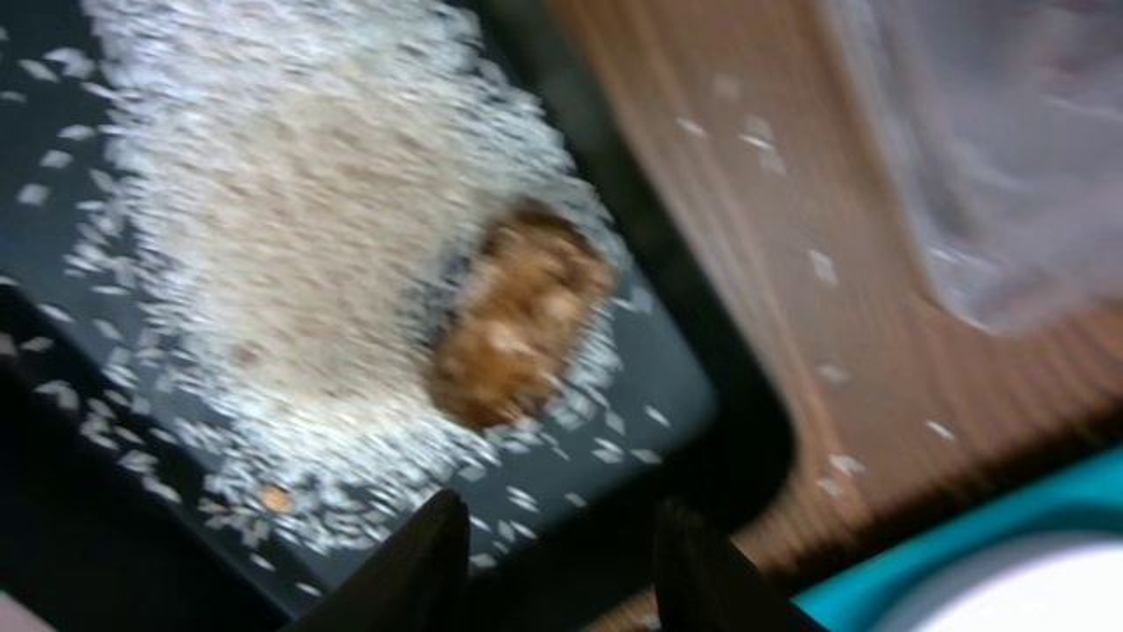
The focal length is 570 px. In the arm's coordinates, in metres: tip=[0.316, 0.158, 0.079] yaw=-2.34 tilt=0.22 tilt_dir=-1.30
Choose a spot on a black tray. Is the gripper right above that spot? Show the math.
Black tray: at (571, 571)
Where the gripper would land: (533, 372)
Offset right in the picture: about 0.013 m
Offset up in the picture: about -0.078 m
Picture right, in the arm's axes = (cos(yaw), sin(yaw)) = (cos(-2.34), sin(-2.34)) = (-0.696, -0.718)
Picture up, in the arm's axes = (-sin(yaw), cos(yaw)) = (0.718, -0.696)
Move = offset right * picture right + offset up * picture up = 0.013 * (-0.696, -0.718) + (-0.078) * (0.718, -0.696) = (-0.065, 0.045) m
Goal = tip + move = (0.316, 0.158) + (-0.065, 0.045) = (0.251, 0.203) m
Length of the move = sqrt((-0.065)^2 + 0.045^2) = 0.079 m
Lined up (within 0.02 m)? 0.079 >= 0.02, so no
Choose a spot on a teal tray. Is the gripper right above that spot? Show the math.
Teal tray: at (1071, 502)
Where the gripper would land: (533, 372)
Offset right in the picture: about 0.208 m
Offset up in the picture: about -0.066 m
Picture right, in the arm's axes = (cos(yaw), sin(yaw)) = (cos(-2.34), sin(-2.34)) = (-0.696, -0.718)
Picture up, in the arm's axes = (-sin(yaw), cos(yaw)) = (0.718, -0.696)
Move = offset right * picture right + offset up * picture up = 0.208 * (-0.696, -0.718) + (-0.066) * (0.718, -0.696) = (-0.192, -0.103) m
Goal = tip + move = (0.316, 0.158) + (-0.192, -0.103) = (0.124, 0.055) m
Length of the move = sqrt((-0.192)^2 + (-0.103)^2) = 0.218 m
Lined up (within 0.02 m)? 0.218 >= 0.02, so no
